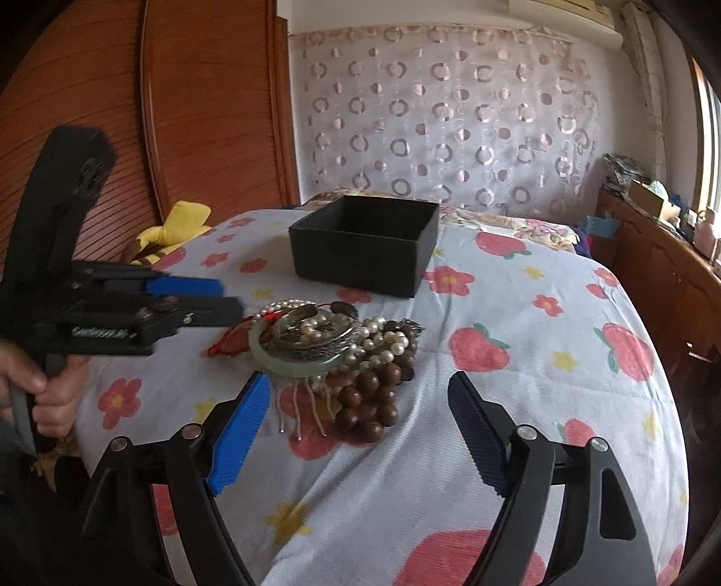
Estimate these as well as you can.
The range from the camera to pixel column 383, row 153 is 1.897 m.
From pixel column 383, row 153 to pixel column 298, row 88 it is 0.946 m.
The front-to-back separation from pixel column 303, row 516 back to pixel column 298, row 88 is 1.641 m.
